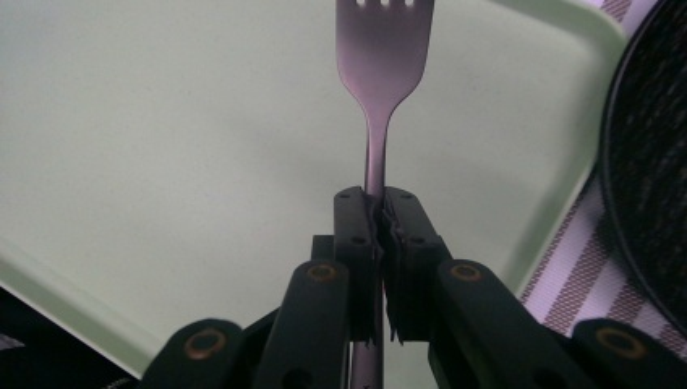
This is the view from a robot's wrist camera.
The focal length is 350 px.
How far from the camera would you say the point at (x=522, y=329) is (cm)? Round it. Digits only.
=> 6
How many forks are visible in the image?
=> There is one fork visible.
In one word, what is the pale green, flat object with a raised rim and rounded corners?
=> Tray
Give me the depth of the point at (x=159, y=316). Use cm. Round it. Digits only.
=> 20
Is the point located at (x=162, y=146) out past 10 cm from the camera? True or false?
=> true
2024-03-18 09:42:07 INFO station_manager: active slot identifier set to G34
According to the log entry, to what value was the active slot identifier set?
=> G34
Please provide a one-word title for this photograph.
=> Fork
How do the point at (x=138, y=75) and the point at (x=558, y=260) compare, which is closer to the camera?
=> point at (x=558, y=260)
